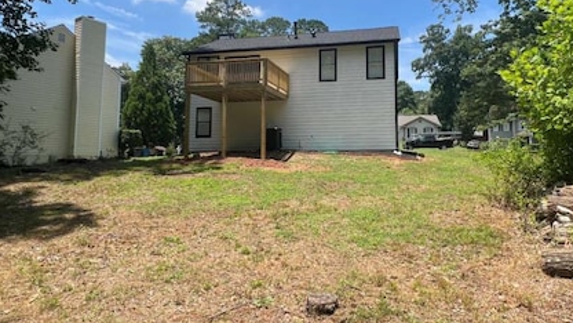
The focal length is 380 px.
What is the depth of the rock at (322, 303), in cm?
344.3
